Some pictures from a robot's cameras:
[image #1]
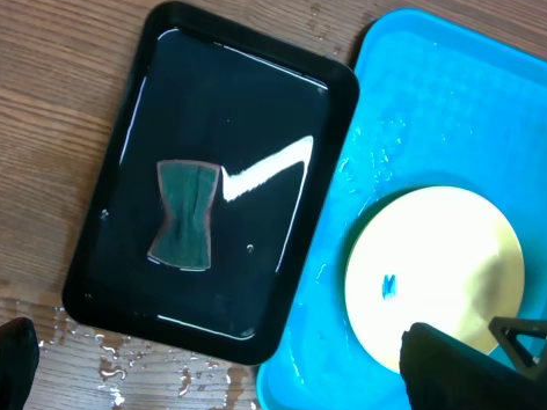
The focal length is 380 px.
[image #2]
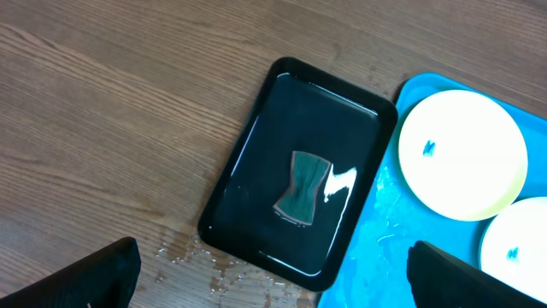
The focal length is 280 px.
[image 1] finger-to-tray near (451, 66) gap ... 39 cm
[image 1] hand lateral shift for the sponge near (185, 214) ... Left: 3 cm
